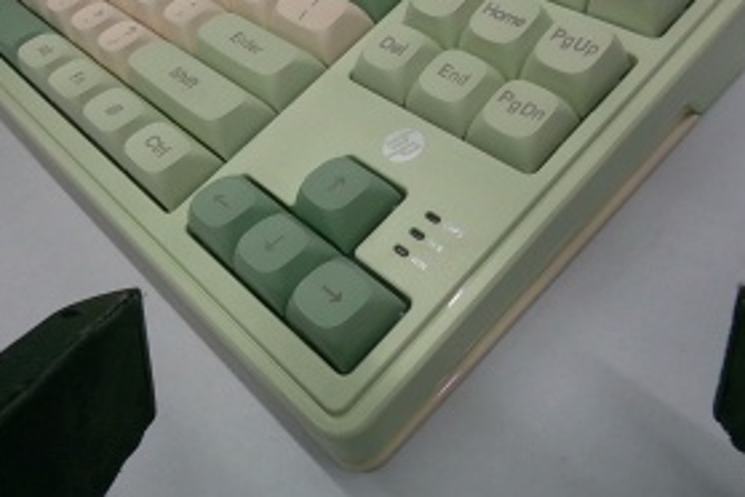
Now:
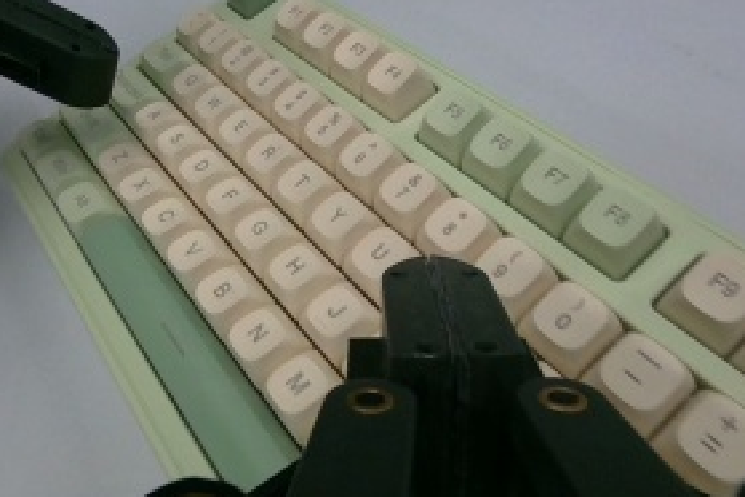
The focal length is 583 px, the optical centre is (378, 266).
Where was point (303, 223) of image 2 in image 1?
out of view
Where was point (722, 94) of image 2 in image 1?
out of view
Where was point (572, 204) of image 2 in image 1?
out of view
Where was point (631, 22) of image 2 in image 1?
out of view
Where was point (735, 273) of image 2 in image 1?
out of view
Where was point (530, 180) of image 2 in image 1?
out of view
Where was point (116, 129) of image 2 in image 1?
out of view
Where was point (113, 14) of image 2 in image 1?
out of view
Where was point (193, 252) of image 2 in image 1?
out of view
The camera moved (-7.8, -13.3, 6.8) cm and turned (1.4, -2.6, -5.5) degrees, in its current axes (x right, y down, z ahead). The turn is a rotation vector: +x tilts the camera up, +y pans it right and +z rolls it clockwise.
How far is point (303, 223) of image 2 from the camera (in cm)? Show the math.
Match in image 1: out of view, so can't triangulate
Estimated depth ~ 17.2 cm
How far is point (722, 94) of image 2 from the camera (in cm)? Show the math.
Match in image 1: out of view, so can't triangulate
Estimated depth ~ 20.6 cm
